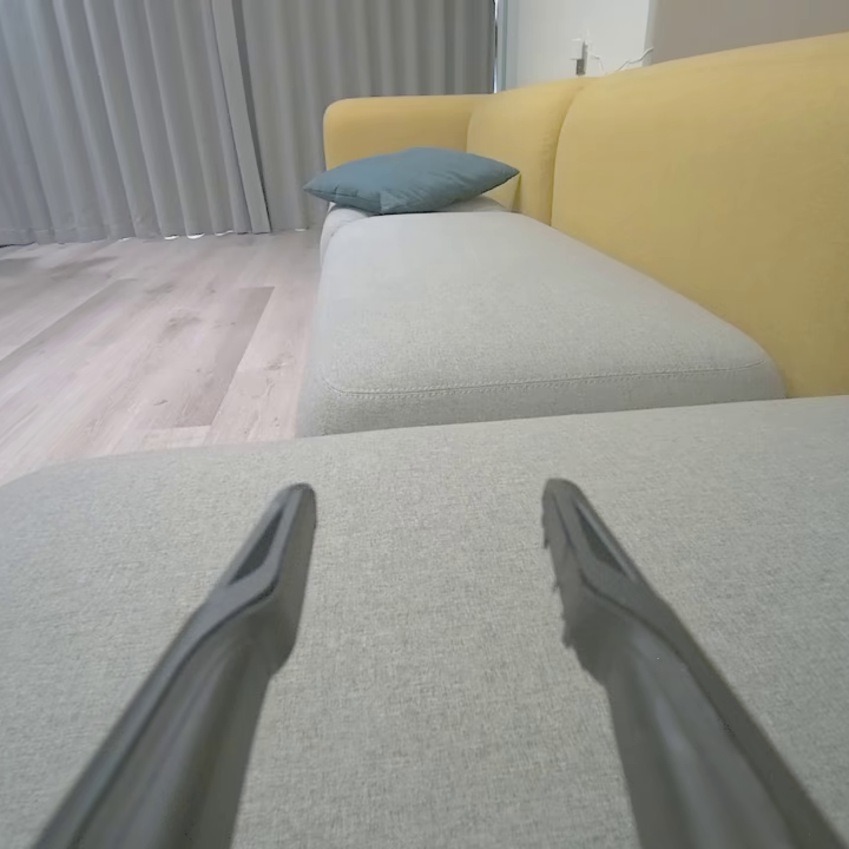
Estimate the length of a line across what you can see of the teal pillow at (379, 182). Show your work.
Physical span ≈ 65.1 cm
Opposite edges: (304, 187), (516, 173)
Span in pixels = √((516 − 304)² + (187 − 173)²) = 212 px
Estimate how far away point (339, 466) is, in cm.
39.7
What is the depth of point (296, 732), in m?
0.218
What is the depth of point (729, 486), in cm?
34.2
